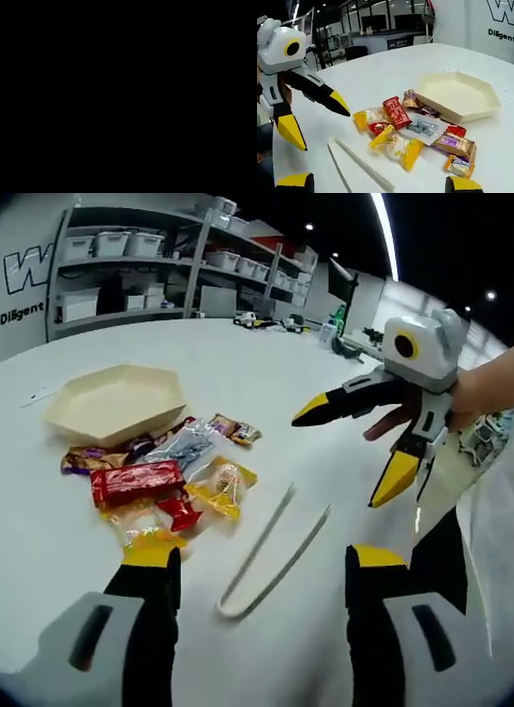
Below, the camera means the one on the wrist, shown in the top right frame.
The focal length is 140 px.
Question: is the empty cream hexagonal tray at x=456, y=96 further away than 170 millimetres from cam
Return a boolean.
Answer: True

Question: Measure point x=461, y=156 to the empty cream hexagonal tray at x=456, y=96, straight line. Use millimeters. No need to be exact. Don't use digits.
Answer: One hundred eighty-six millimetres.

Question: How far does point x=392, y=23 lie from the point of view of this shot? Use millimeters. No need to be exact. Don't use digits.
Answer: Four thousand one hundred fifty-three millimetres.

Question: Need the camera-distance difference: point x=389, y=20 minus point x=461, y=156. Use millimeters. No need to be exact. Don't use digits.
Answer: Three thousand nine hundred eighty-seven millimetres.

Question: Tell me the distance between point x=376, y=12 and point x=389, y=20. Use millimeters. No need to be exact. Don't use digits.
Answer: Six hundred thirty-six millimetres.

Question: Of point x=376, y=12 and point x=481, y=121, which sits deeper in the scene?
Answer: Point x=376, y=12.

